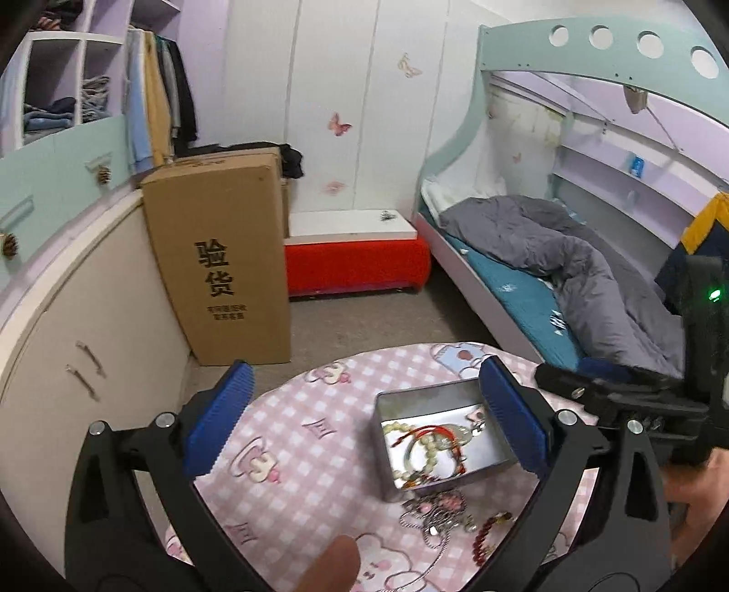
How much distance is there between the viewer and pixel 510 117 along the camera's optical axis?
1.418m

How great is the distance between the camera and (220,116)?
1.043 meters

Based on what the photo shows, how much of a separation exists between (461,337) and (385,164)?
102.5 centimetres

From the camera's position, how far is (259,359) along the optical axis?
111.7 centimetres

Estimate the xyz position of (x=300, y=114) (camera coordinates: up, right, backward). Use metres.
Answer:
(0.841, -0.333, -1.211)

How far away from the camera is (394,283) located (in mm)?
1527

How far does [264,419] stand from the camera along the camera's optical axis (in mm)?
263

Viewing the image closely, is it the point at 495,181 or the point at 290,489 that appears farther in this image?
the point at 495,181

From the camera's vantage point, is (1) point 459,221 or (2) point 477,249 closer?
(2) point 477,249

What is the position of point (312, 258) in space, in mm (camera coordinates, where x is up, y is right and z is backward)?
(105, -256, -1307)

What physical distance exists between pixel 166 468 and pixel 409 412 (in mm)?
258

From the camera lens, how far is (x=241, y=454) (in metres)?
0.224

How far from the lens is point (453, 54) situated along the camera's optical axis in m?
1.140

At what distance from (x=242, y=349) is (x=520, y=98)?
83.89 inches

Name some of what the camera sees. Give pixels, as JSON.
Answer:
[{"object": "small green light", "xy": [713, 295]}]

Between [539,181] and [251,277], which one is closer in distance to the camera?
[251,277]

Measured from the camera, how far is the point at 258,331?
40.61 inches

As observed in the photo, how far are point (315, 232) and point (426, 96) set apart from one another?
3.187 feet
